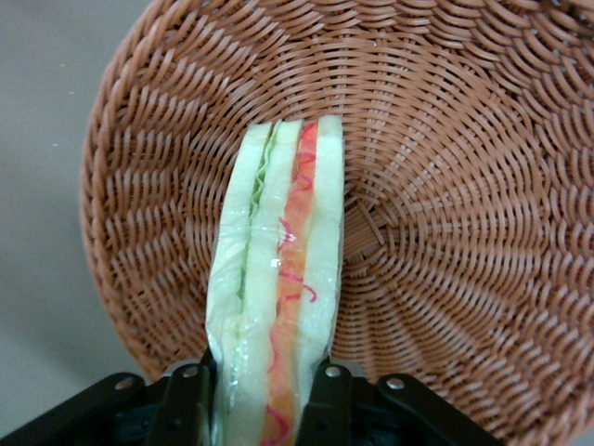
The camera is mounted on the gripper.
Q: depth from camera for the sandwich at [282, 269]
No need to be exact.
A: 13 cm
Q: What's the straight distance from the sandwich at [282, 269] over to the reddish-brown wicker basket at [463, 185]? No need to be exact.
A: 12 cm
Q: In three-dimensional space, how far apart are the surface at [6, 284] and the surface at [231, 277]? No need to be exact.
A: 26 cm
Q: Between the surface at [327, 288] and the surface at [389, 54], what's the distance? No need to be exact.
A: 13 cm
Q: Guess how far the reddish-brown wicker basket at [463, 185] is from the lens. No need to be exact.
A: 20 cm
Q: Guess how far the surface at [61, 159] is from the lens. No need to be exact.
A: 25 cm
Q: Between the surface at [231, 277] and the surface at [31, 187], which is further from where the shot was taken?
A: the surface at [31, 187]
